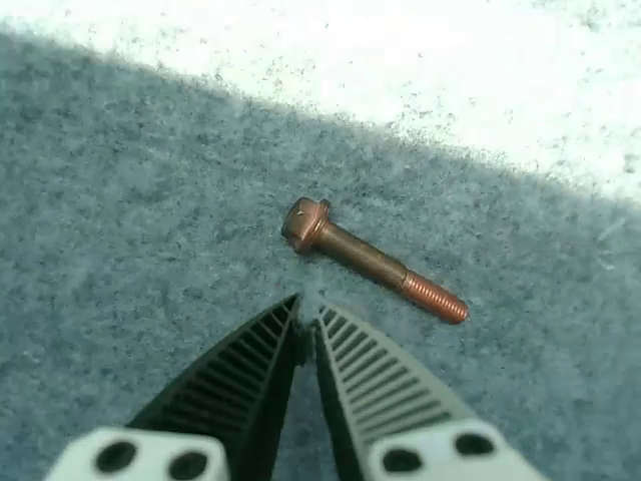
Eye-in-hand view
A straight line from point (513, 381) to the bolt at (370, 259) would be 8.1 cm long.
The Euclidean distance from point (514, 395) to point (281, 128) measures 13.9 cm.
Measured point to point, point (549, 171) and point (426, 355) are 8.1 cm apart.
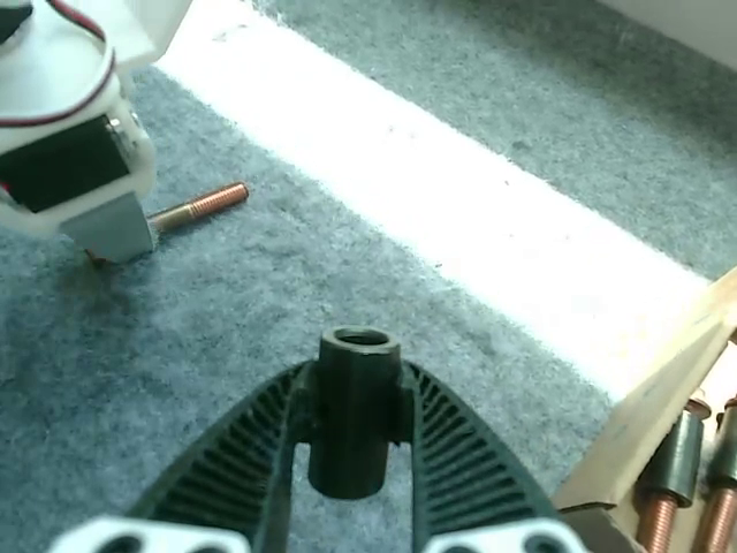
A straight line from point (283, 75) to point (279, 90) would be 1.3 cm long.
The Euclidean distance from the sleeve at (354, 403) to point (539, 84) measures 27.9 cm.
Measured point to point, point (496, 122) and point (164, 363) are 22.3 cm apart.
